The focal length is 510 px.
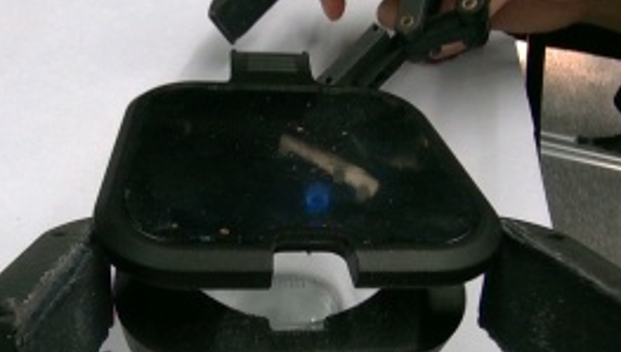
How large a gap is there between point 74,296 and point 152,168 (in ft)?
0.09

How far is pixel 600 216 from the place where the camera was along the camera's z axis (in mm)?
1195

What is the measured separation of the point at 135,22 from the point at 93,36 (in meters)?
0.03

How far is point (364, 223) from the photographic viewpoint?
8.5 centimetres

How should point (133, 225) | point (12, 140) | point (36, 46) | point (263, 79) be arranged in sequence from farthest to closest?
point (36, 46) → point (12, 140) → point (263, 79) → point (133, 225)

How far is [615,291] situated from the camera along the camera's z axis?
0.07 metres

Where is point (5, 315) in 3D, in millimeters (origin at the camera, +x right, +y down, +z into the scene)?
(-39, 18, 60)

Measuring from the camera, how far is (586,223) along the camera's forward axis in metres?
1.17

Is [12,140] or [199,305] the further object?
[12,140]

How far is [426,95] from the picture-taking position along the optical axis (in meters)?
0.30

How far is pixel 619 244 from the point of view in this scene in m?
1.14

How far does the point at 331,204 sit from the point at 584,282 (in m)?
0.04

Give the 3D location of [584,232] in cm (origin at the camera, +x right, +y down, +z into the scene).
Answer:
(58.0, 12.4, 115.5)

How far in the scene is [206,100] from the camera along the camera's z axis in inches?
4.58

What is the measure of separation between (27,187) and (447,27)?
18.9cm

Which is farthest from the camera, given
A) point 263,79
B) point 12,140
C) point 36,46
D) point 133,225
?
point 36,46

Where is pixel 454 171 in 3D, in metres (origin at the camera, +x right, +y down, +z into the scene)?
(0.027, -0.001, 0.100)

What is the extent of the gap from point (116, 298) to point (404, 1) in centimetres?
16.9

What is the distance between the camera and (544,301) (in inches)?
3.35

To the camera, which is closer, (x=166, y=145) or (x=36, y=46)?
(x=166, y=145)

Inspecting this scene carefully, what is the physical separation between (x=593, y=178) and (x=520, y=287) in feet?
4.38

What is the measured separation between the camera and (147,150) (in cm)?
9.5

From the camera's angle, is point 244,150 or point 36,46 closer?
point 244,150
